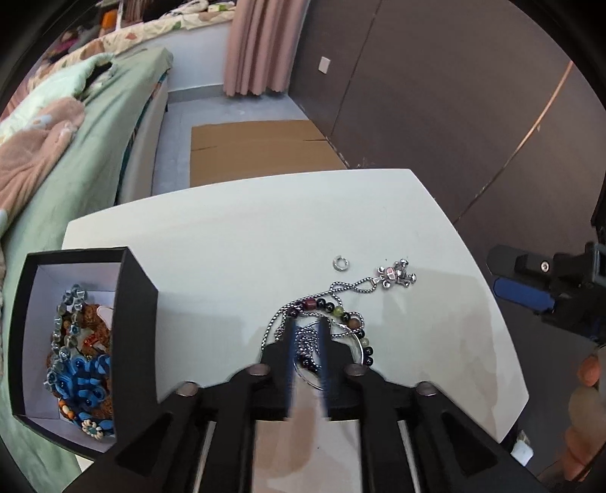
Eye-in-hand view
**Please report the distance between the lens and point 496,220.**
42.7 centimetres

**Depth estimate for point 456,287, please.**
20.1 centimetres

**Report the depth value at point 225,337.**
14.0 centimetres

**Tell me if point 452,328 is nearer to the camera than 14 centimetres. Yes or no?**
no

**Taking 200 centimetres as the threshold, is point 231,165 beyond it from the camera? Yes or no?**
no

